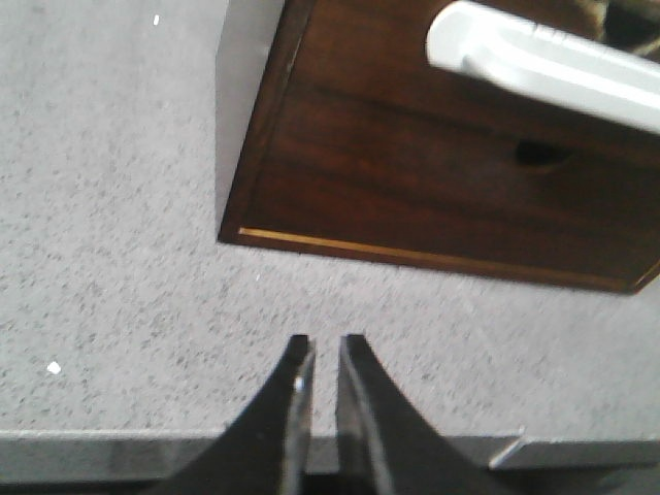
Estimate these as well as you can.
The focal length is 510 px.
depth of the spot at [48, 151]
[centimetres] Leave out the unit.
32.8
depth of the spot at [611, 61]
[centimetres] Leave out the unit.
26.2
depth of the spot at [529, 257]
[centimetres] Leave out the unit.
36.7
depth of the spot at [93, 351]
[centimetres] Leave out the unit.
23.9
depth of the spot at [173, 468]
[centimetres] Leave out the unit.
23.2
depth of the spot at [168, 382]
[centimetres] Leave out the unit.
24.0
